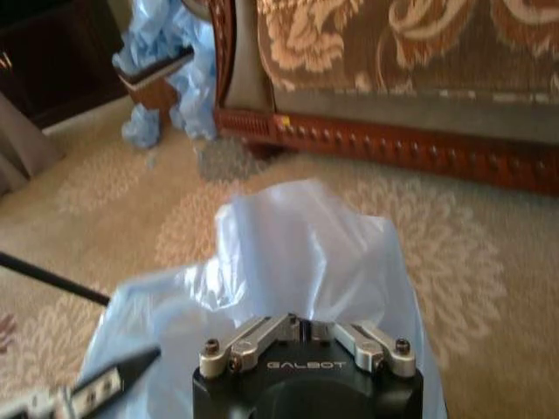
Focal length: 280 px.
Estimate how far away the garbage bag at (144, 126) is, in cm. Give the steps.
Real span ≈ 13.7 cm
Edges: (128, 121), (159, 132)
Apparent span = sqrt((159 - 128)^2 + (132 - 121)^2) = 33 px
Depth = focal length * real span / apparent span = 280 * 13.7 / 33 = 116.2 cm
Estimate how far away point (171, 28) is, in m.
1.24
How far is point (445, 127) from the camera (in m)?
0.64
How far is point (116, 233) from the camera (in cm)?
95.7
